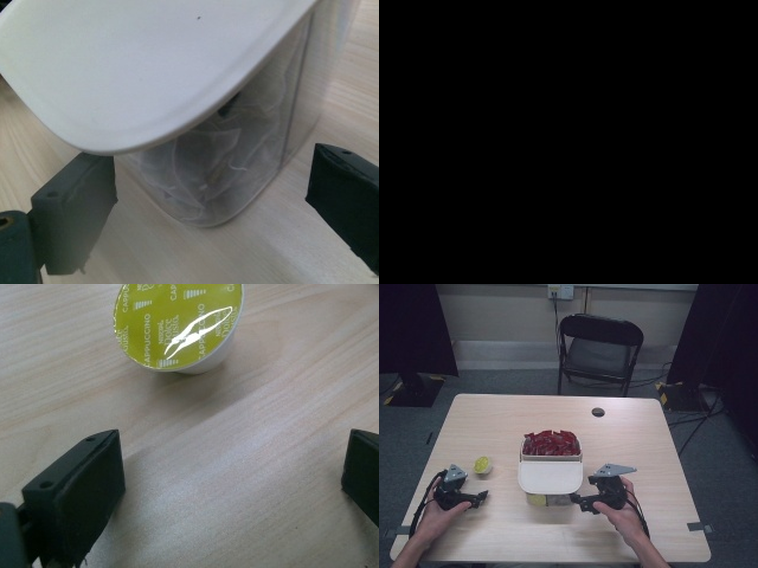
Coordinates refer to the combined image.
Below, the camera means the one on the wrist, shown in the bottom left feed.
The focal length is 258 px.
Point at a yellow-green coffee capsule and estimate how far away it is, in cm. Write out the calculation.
Position in the image: (178, 324)
Endpoints: (114, 329), (235, 329)
Size in pixels = 235 − 114 = 121 px
Real size ≈ 4.9 cm
Distance from the camera = focal length × real size / size in pixels = 258 × 4.9 / 121 = 10.4 cm
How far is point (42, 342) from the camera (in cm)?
14.1
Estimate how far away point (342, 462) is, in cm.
11.0
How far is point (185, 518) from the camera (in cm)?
9.9
